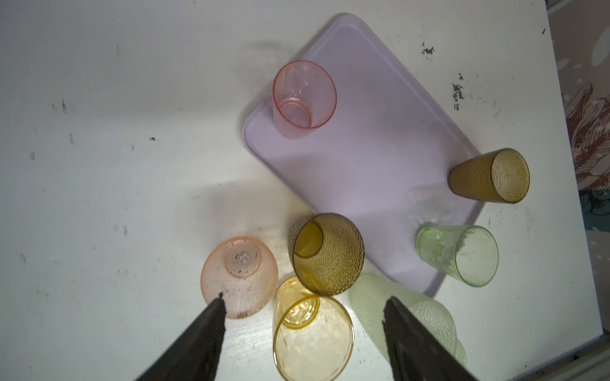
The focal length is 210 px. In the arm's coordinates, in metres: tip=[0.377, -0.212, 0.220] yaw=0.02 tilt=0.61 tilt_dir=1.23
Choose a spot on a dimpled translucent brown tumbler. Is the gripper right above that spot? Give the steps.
Dimpled translucent brown tumbler: pixel (492, 177)
Where the gripper would land: (270, 252)
Error right in the image ≈ 0.300 m
Error up in the image ≈ 0.081 m
Image right, in the arm's axes = (cos(yaw), sin(yaw)) = (cos(0.02), sin(0.02)) = (1.000, 0.020)
Image up, in the arm's axes = (-sin(yaw), cos(yaw)) = (-0.020, 1.000)
Move = error right × image right + error up × image up = 0.300 × (1.000, 0.020) + 0.081 × (-0.020, 1.000) = (0.298, 0.087) m
Goal = tip + move = (0.377, -0.212) + (0.298, 0.087) = (0.675, -0.125) m
Distance to move = √(0.298² + 0.087²) = 0.310 m
Lined up (within 0.02 m)? 0.310 ≥ 0.02, so no
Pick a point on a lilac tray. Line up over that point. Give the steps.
Lilac tray: pixel (367, 170)
Where the gripper would land: (270, 252)
Error right in the image ≈ 0.157 m
Error up in the image ≈ 0.099 m
Image right, in the arm's axes = (cos(yaw), sin(yaw)) = (cos(0.02), sin(0.02)) = (1.000, 0.020)
Image up, in the arm's axes = (-sin(yaw), cos(yaw)) = (-0.020, 1.000)
Move = error right × image right + error up × image up = 0.157 × (1.000, 0.020) + 0.099 × (-0.020, 1.000) = (0.155, 0.102) m
Goal = tip + move = (0.377, -0.212) + (0.155, 0.102) = (0.532, -0.110) m
Distance to move = √(0.155² + 0.102²) = 0.186 m
Lined up before moving (within 0.02 m)? 0.186 ≥ 0.02, so no
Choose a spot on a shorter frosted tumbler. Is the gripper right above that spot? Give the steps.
Shorter frosted tumbler: pixel (475, 251)
Where the gripper would land: (270, 252)
Error right in the image ≈ 0.301 m
Error up in the image ≈ -0.017 m
Image right, in the arm's axes = (cos(yaw), sin(yaw)) = (cos(0.02), sin(0.02)) = (1.000, 0.020)
Image up, in the arm's axes = (-sin(yaw), cos(yaw)) = (-0.020, 1.000)
Move = error right × image right + error up × image up = 0.301 × (1.000, 0.020) + (-0.017) × (-0.020, 1.000) = (0.301, -0.011) m
Goal = tip + move = (0.377, -0.212) + (0.301, -0.011) = (0.678, -0.223) m
Distance to move = √(0.301² + (-0.011)²) = 0.301 m
Lined up (within 0.02 m)? 0.301 ≥ 0.02, so no
